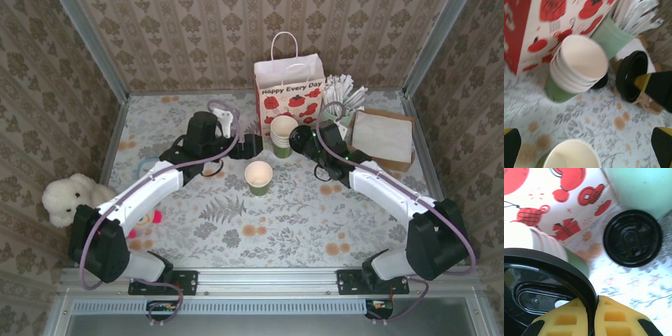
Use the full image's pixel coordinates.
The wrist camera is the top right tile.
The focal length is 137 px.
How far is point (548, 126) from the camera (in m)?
0.298
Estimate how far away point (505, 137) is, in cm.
7.9
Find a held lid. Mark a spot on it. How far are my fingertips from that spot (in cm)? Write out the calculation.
Where the fingertips would meet: pixel (585, 134), depth ≈ 9.4 cm
Held lid: pixel (631, 77), depth ≈ 27.2 cm
Ahead = object depth - fingertip depth = 27.2 - 9.4 = 17.8 cm
Right of the fingertips ≈ 9.5 cm
Down from the fingertips ≈ -4.8 cm
Total distance = sqrt(ahead^2 + right^2 + down^2) = sqrt(17.8^2 + 9.5^2 + (-4.8)^2) = 20.7 cm
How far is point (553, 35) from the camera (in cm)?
24.7
